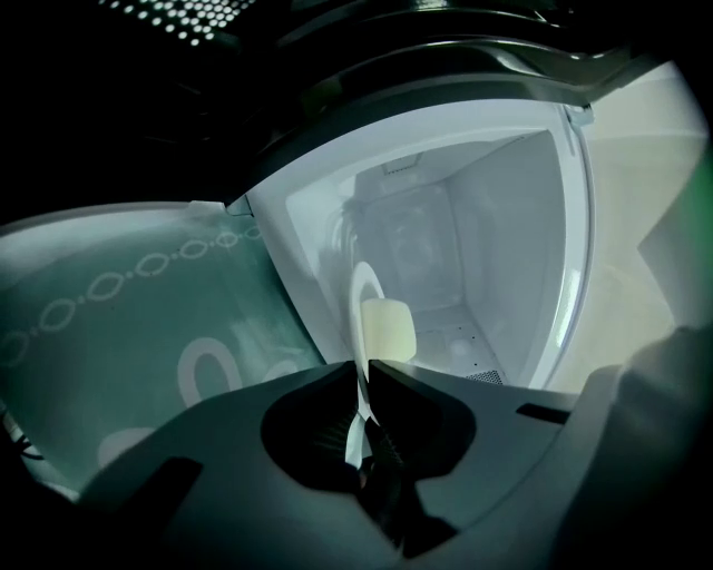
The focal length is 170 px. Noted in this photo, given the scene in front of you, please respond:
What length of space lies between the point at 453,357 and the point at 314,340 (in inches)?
9.32

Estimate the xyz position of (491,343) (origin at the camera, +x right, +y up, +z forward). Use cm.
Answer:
(22.2, -10.0, 22.7)

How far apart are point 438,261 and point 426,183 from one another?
0.161 meters

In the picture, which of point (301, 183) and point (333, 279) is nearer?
point (301, 183)

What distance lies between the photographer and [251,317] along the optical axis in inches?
4.29

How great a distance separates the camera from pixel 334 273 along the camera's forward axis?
0.142 meters

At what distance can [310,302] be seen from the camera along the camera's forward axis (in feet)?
0.415

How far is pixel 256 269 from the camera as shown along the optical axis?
12.1 cm

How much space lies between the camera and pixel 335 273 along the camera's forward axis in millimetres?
145

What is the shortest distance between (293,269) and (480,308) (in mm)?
325

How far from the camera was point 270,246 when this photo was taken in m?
0.111

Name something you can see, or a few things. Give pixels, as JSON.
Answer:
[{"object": "teal cloth", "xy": [135, 335]}, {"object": "plate", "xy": [359, 300]}, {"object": "open microwave", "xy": [501, 246]}]

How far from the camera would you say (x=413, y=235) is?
1.096 ft

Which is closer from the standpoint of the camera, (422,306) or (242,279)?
(242,279)

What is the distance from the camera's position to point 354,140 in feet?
0.240

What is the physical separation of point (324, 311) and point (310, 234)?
0.194 ft

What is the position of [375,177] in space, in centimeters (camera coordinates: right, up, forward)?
(2.8, 16.2, 23.1)

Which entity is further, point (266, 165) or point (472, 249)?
point (472, 249)
